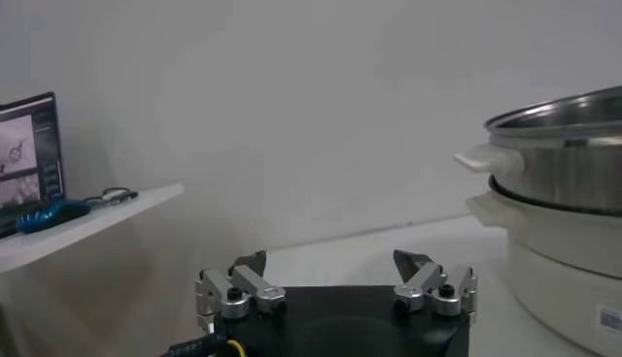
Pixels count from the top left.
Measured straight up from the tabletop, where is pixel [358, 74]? It's 33.5 cm up.
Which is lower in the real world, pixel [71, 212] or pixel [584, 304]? It's pixel [584, 304].
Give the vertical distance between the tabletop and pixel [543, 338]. It's 0.0 cm up.
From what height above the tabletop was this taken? It's 27.2 cm up.
